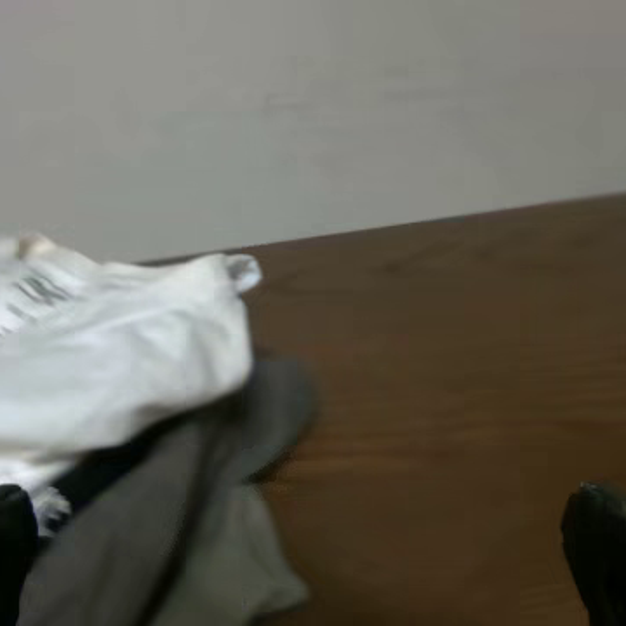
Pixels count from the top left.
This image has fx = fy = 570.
Measure the sideways offset of the grey fabric at (101,576) from the jaws.
=> Around 7.3 cm left.
Vertical offset of the grey fabric at (101,576) w.r.t. gripper axis, gripper frame.
=> Around 10.6 cm down, I think.
Give the along-axis distance from the fingertip plane to the grey fabric at (101,576).
=> 7.3 cm or so.
